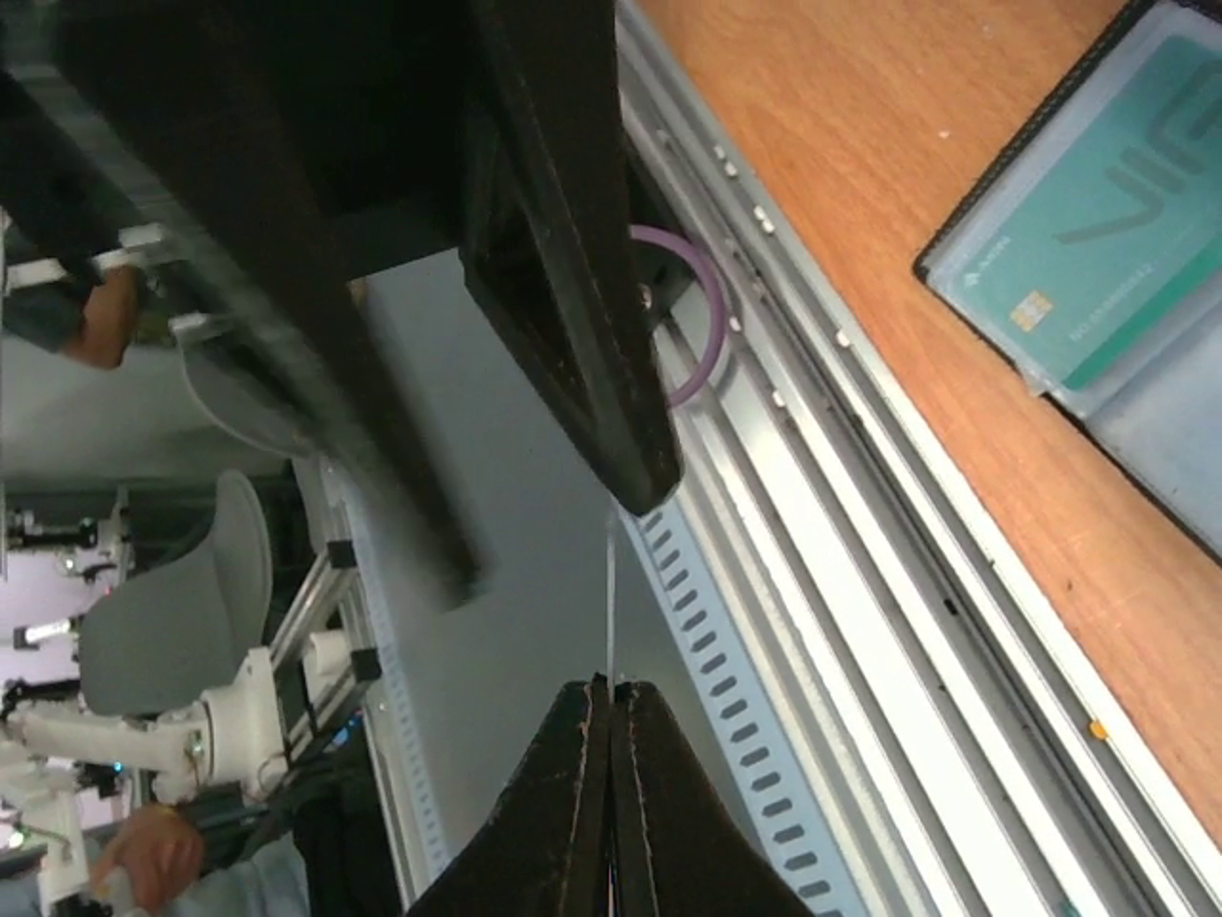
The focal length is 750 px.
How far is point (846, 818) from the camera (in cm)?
29.6
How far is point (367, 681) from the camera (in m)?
0.684
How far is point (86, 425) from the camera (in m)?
2.275
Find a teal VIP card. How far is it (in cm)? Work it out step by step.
Position in the image: (1114, 237)
Edge pixels: (1060, 156), (1204, 281)
Size in the image = sqrt((1204 - 1060)**2 + (281 - 156)**2) = 191 px
Actual size ~ 5.5 cm
Depth = focal length * actual size / size in the image = 750 * 5.5 / 191 = 21.6 cm
